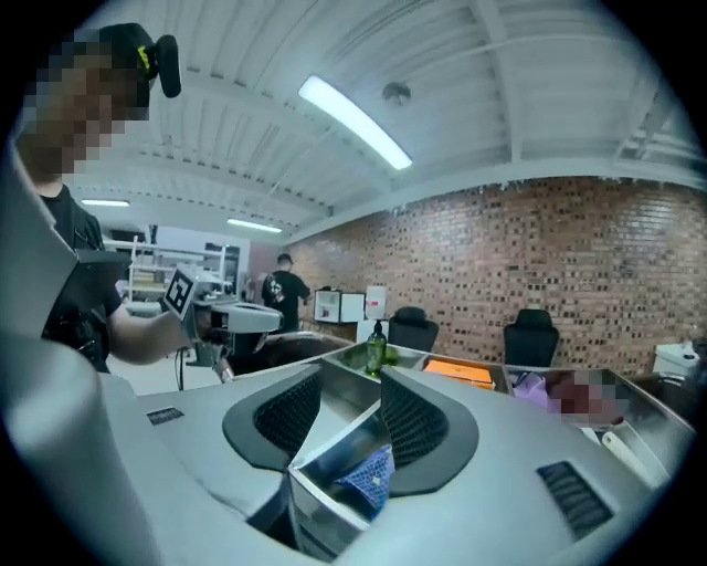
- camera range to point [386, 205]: 316 centimeters
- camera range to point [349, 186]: 338 centimeters
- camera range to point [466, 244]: 208 centimeters
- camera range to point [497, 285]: 177 centimeters
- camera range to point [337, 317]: 313 centimeters
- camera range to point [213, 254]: 435 centimeters
